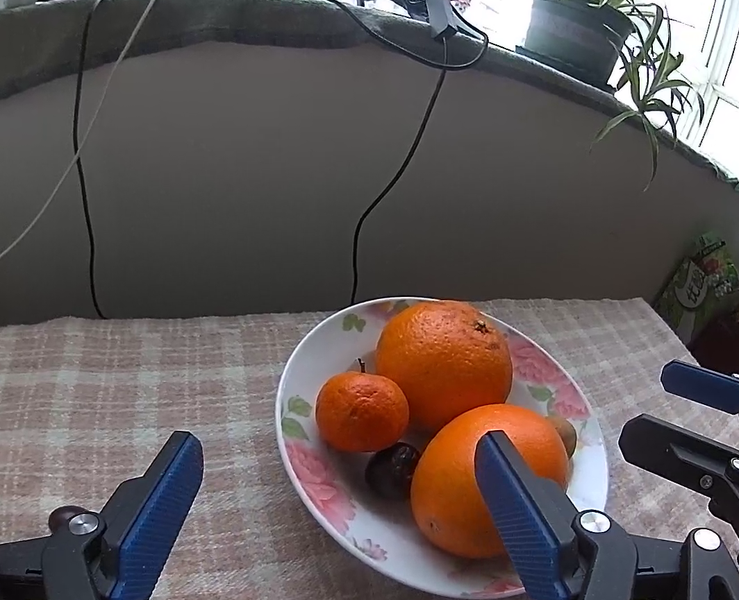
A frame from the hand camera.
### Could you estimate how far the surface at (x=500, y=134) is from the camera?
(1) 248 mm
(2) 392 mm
(2)

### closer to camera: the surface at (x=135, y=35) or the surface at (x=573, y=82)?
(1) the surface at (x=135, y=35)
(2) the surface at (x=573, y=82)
(1)

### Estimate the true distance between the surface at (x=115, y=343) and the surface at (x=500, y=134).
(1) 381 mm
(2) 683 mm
(1)

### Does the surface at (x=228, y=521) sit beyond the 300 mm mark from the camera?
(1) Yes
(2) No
(2)

